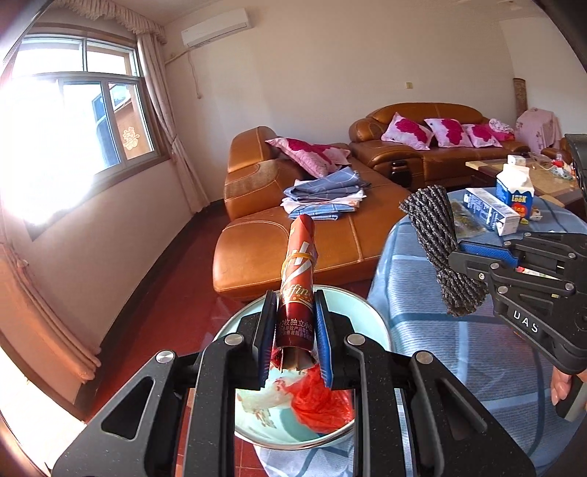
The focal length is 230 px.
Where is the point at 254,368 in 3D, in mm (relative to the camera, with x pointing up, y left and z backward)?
(-43, 13, -68)

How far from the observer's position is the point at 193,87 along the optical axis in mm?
2037

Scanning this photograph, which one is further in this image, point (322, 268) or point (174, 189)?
point (174, 189)

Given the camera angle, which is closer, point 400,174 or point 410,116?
point 400,174

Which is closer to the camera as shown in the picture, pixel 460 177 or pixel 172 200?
pixel 460 177

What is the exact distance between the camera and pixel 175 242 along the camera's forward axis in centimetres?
202.2

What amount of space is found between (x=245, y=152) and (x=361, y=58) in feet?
6.552

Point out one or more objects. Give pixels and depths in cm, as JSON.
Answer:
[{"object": "pale green basin", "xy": [371, 316], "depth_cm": 24.9}, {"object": "rolled red snack wrapper", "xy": [298, 279], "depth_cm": 11.6}, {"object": "blue checked tablecloth", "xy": [422, 312], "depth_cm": 21.2}]

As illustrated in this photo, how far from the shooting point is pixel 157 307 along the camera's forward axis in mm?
1325

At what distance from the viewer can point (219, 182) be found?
8.606 ft

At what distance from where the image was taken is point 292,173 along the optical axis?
53.08 inches

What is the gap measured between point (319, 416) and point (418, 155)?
1.973 meters

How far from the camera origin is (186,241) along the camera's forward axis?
2173mm

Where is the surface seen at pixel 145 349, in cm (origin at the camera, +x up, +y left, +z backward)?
(-63.1, 86.8, -99.6)

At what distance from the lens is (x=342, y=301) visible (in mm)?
293

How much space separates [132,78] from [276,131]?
5.981 ft

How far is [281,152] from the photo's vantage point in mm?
1484

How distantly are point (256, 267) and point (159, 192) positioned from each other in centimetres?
164.6
